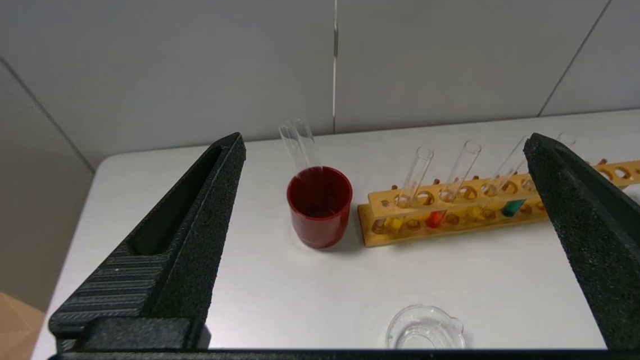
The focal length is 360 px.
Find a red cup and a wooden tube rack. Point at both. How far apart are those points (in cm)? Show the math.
Red cup: at (318, 192), depth: about 49.9 cm
Wooden tube rack: at (465, 217), depth: about 52.7 cm
Offset in the image plane: about 21.5 cm
Depth offset = 52.7 - 49.9 = 2.8 cm
Straight-line distance = sqrt(offset in the image plane^2 + depth offset^2) = sqrt(21.5^2 + 2.8^2) = 21.7 cm
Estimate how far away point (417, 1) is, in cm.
48.6
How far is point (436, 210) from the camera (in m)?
0.456
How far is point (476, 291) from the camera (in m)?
0.475
